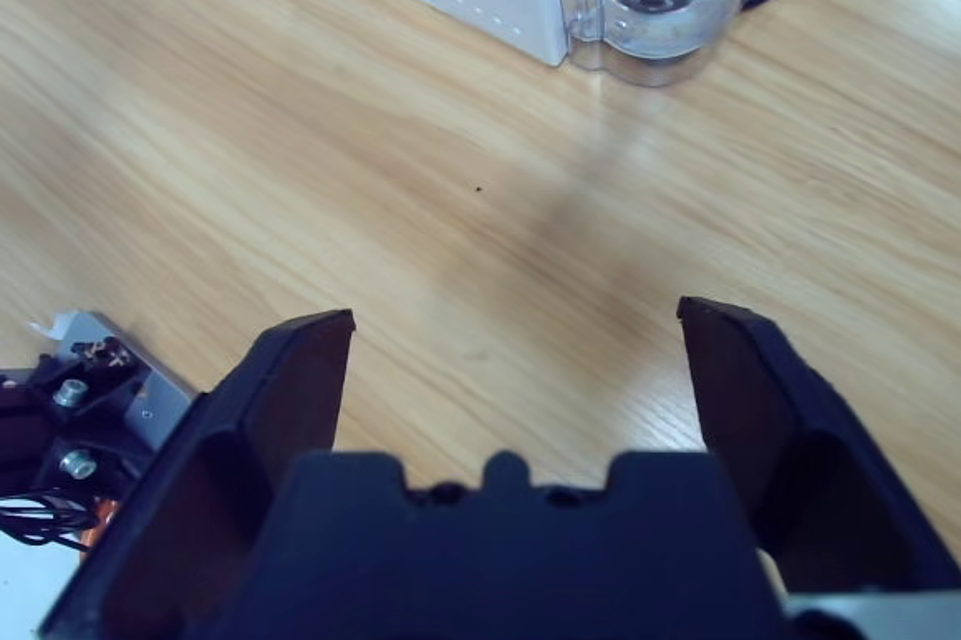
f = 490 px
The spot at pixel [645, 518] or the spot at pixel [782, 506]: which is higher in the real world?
spot at pixel [645, 518]
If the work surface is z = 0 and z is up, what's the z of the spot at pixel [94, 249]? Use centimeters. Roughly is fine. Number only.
0
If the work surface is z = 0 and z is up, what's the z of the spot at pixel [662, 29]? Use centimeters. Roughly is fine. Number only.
4
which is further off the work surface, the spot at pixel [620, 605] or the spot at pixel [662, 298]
spot at pixel [620, 605]
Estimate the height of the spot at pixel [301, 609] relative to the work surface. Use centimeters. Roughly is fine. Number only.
22
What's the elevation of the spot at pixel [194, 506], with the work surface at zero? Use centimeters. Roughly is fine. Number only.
20
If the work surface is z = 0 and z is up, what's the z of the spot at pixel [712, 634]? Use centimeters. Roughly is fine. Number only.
21
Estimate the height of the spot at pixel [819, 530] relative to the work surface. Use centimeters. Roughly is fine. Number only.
18
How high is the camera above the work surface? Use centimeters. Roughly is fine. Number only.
26
